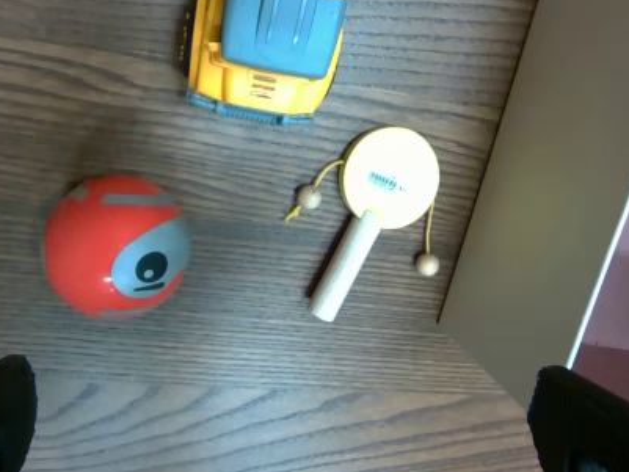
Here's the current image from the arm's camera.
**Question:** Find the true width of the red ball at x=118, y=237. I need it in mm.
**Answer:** Looks like 53mm.

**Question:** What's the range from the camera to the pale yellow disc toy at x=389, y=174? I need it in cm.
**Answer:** I'd say 24.8cm.

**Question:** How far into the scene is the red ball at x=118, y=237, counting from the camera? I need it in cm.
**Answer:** The depth is 18.6cm.

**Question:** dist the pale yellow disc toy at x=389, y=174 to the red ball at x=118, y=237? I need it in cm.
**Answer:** Close to 13.0cm.

